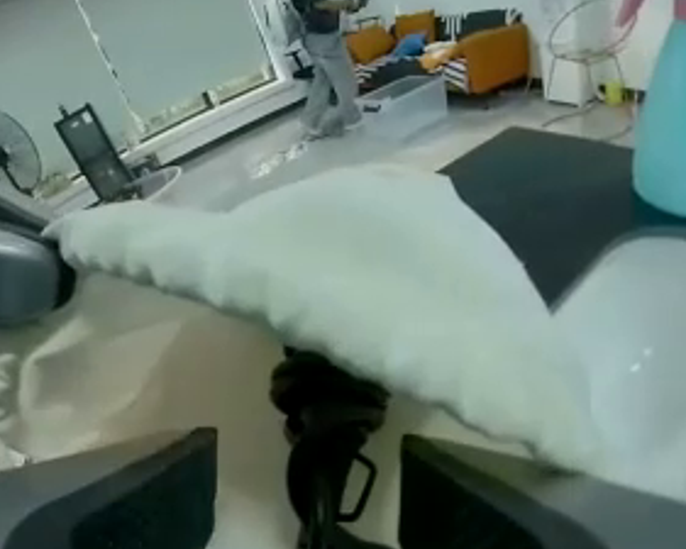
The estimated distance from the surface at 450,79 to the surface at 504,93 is 51 cm.
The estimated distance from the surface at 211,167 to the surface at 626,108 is 332 cm.
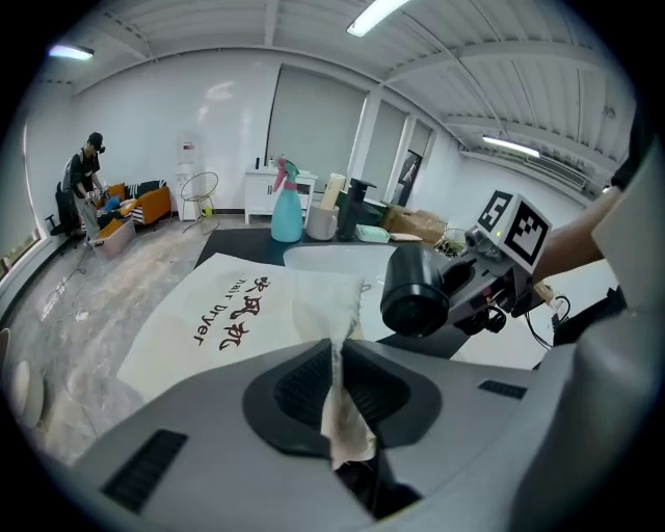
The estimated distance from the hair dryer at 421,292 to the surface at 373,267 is 27 cm.
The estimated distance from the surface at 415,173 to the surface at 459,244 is 198 cm.
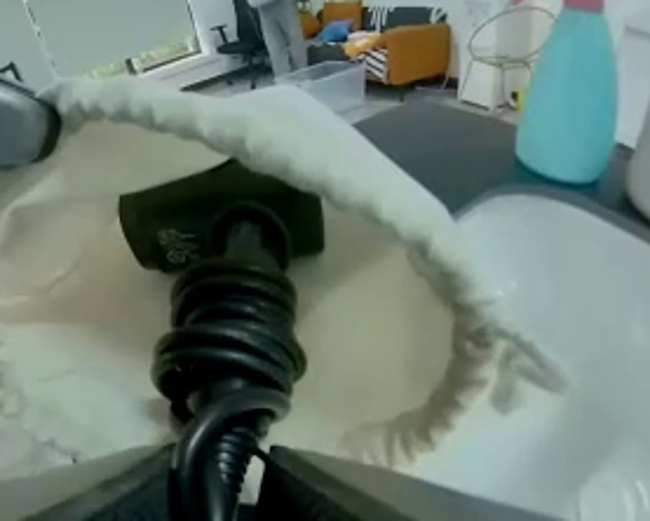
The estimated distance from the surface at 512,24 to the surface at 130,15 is 360 cm.
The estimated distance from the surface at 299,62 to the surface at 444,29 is 123 cm.
